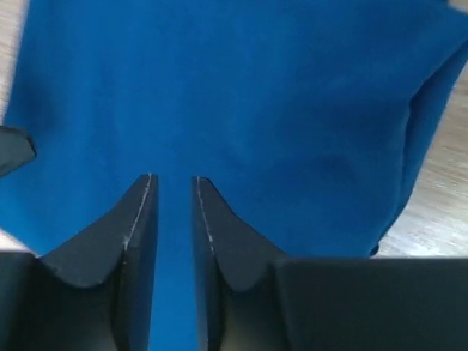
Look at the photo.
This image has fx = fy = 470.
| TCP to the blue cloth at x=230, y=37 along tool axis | 75 millimeters |
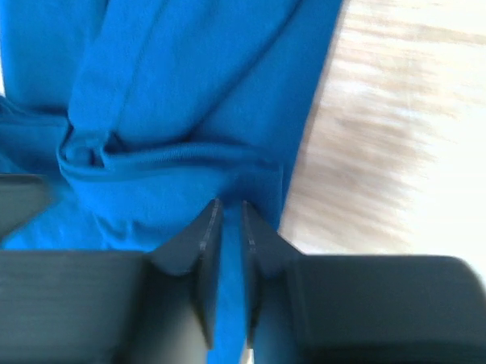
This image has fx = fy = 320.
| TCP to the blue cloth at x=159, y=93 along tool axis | 34 millimeters |
